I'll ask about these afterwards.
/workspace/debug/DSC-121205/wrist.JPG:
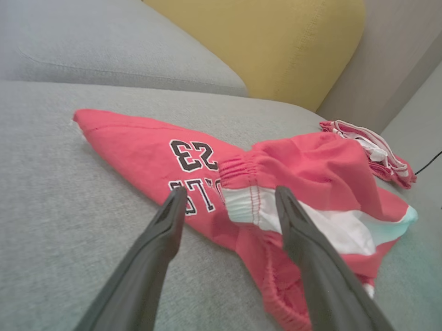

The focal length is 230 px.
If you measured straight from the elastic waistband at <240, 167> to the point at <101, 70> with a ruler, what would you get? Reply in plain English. About 16.4 inches apart.
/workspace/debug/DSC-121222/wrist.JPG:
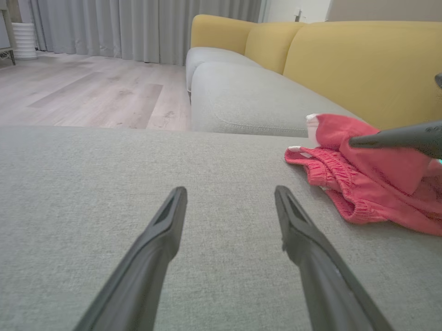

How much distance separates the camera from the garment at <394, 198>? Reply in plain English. The depth is 8.7 inches.
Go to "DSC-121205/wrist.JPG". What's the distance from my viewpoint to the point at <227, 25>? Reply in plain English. The camera is 30.9 inches from the point at <227, 25>.
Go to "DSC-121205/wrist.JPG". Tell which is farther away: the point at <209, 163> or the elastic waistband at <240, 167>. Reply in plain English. The point at <209, 163> is further away.
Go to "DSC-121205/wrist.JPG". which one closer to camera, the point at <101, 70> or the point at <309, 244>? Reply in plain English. The point at <309, 244> sits closer.
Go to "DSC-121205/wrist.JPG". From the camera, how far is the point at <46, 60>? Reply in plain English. Looks like 14.7 inches.
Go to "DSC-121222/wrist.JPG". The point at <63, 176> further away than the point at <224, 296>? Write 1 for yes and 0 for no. 1
